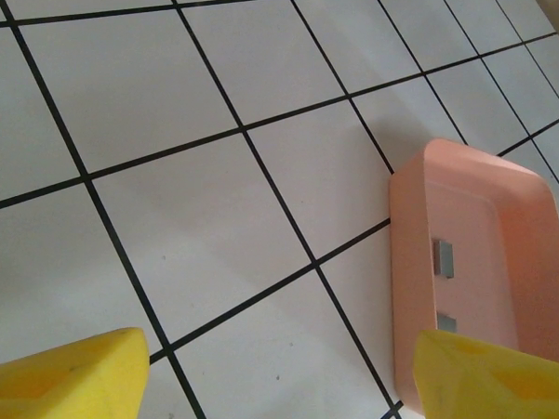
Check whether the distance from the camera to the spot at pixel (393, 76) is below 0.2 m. no
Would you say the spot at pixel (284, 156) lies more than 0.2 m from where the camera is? yes
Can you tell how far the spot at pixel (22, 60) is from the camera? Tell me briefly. Close to 0.200 m.
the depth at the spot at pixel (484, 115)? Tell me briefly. It's 0.360 m away.
